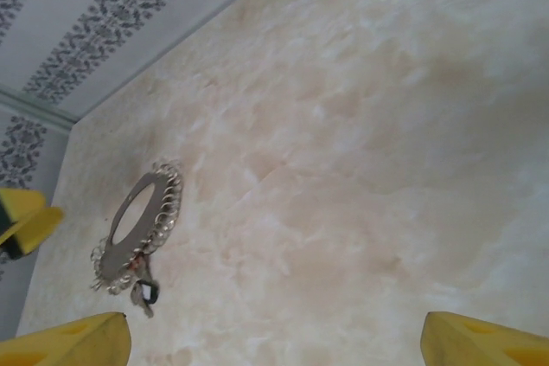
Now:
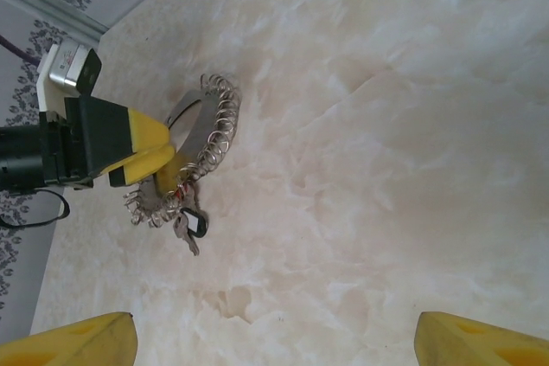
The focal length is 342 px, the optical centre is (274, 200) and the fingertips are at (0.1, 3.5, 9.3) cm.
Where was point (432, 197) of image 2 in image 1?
[313, 263]
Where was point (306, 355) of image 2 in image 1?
out of view
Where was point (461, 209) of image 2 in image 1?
[331, 271]
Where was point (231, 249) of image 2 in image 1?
[176, 316]
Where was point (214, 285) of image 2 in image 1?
[163, 349]
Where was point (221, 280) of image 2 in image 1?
[169, 344]
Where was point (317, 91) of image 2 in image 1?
[237, 180]
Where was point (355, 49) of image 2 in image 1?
[262, 148]
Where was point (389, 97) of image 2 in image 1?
[284, 185]
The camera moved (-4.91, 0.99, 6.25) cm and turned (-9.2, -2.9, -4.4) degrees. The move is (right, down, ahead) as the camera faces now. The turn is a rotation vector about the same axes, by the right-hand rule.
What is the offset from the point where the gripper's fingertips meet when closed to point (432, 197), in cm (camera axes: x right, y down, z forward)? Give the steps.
Same point in image 1: (313, 263)
Lens distortion: small
Without the rotation = (313, 263) rotated by (9.2, 2.9, 4.4) degrees = (327, 211)
Parallax in x = 327 - 432 = -105 px
Pixels from centre = 327 - 274 = 53 px
Depth = (focal length · move right - pixels from centre · move ahead) / parallax = (342 · (-4.91) - 53 · 6.25) / (-105) = (-1679.22 - 331.25) / (-105) = -2010.47 / (-105) = 19.1 cm
Right of the camera = (x - centre x) · depth / focal length = (432 - 274) · 19.1 / 342 = 8.8 cm
Down from the camera = (y - centre y) · depth / focal length = (197 - 200) · 19.1 / 342 = -0.2 cm
From the fingertips = (right, down, depth) - fingertips = (8.8, -0.2, 19.1) - (0.1, 3.5, 9.3) = (8.7, -3.7, 9.8) cm
Is that point where the fingertips would close? no
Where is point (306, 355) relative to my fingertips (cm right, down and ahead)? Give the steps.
Same point in image 1: out of view, so can't triangulate
Estimated depth ≈ 22.0 cm
Right of the camera = (x - centre x) · depth / focal length = (306 - 274) · 22.0 / 342 = 2.1 cm
Down from the camera = (y - centre y) · depth / focal length = (355 - 200) · 22.0 / 342 = 10.0 cm
From the fingertips = (right, down, depth) - fingertips = (2.1, 10.0, 22.0) - (0.1, 3.5, 9.3) = (2.0, 6.5, 12.7) cm
Is that point where the fingertips would close? no
